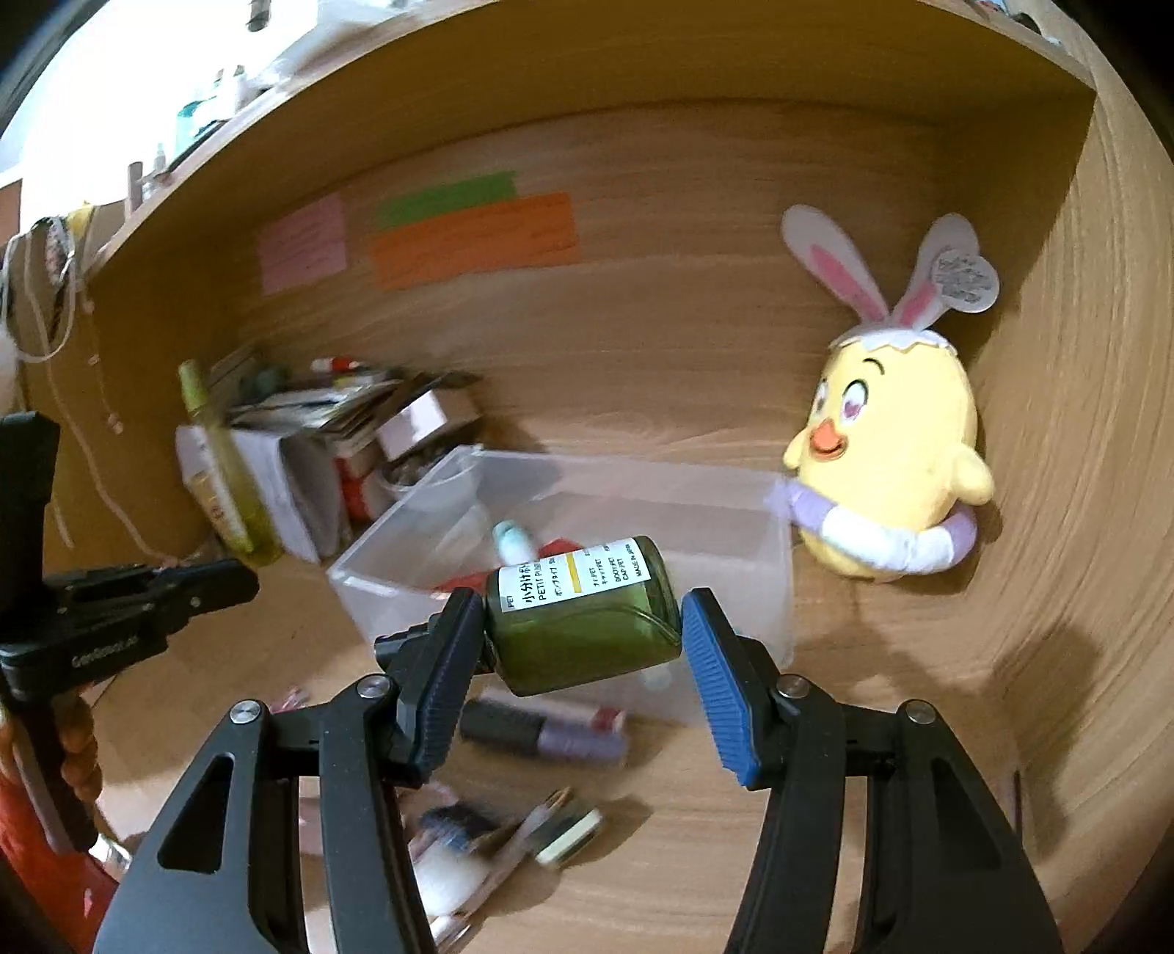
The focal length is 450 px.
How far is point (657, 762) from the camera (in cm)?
20.4
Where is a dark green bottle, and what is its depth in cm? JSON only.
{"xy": [588, 623], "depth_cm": 11.4}
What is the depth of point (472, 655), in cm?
9.7
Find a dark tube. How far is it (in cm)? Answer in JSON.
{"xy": [543, 727], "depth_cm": 20.7}
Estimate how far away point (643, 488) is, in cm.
33.1
